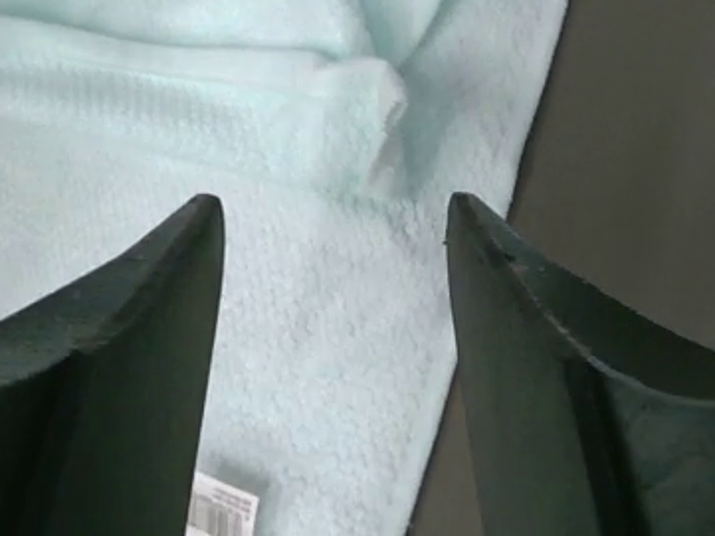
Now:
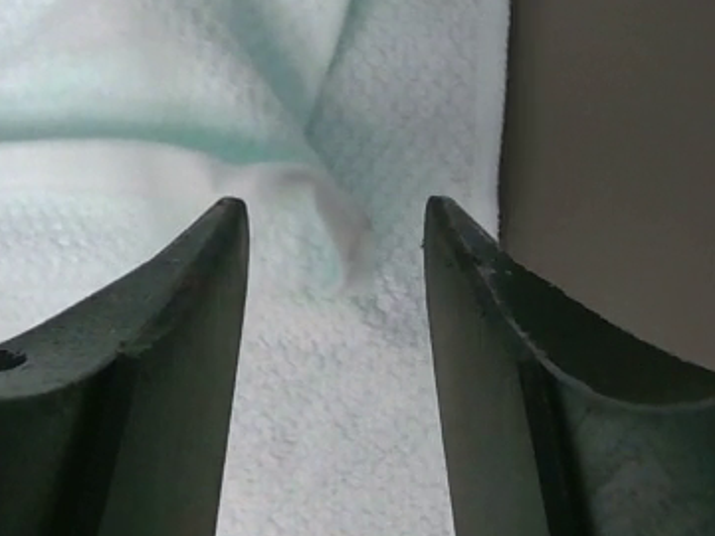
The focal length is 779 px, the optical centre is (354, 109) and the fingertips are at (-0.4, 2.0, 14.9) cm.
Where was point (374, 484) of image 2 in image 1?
[363, 383]
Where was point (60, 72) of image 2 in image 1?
[230, 0]
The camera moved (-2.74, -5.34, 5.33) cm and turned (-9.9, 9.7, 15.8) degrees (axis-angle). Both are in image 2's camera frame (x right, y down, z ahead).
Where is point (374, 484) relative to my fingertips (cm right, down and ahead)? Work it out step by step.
Match in image 1: (363, 383)
Lens distortion: small
Corrected for the turn = (363, 383) rotated by (9.9, -9.7, -15.8) degrees = (288, 247)
Shift in y = 247 − 484 = -237 px
Pixels from centre = 247 − 109 = 138 px
Depth = (focal length × move down − pixels from centre × move ahead) ÷ shift = (779 × (-5.34) − 138 × 5.33) ÷ (-237) = (-4159.86 − 735.54) ÷ (-237) = -4895.4 ÷ (-237) = 20.7 cm
Right of the camera = (x − centre x) × depth ÷ focal length = (374 − 354) × 20.7 ÷ 779 = 0.5 cm
Down from the camera = (y − centre y) × depth ÷ focal length = (484 − 109) × 20.7 ÷ 779 = 10.0 cm
Offset = (right, down, depth) − fingertips = (0.5, 10.0, 20.7) − (-0.4, 2.0, 14.9) = (0.9, 8.0, 5.8) cm
Is that point where the fingertips would close? no
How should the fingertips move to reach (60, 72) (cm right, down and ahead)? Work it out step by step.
Match in image 1: (230, 0)
Lens distortion: small
Corrected for the turn = (230, 0) rotated by (9.9, -9.7, -15.8) degrees = (36, -88)
Shift in y = -88 − 72 = -160 px
Pixels from centre = -88 − 109 = -197 px
Depth = (focal length × move down − pixels from centre × move ahead) ÷ shift = (779 × (-5.34) − (-197) × 5.33) ÷ (-160) = (-4159.86 − (-1050.01)) ÷ (-160) = -3109.85 ÷ (-160) = 19.4 cm
Right of the camera = (x − centre x) × depth ÷ focal length = (60 − 354) × 19.4 ÷ 779 = -7.3 cm
Down from the camera = (y − centre y) × depth ÷ focal length = (72 − 109) × 19.4 ÷ 779 = -0.9 cm
Offset = (right, down, depth) − fingertips = (-7.3, -0.9, 19.4) − (-0.4, 2.0, 14.9) = (-6.9, -2.9, 4.5) cm
Is that point where the fingertips would close? no
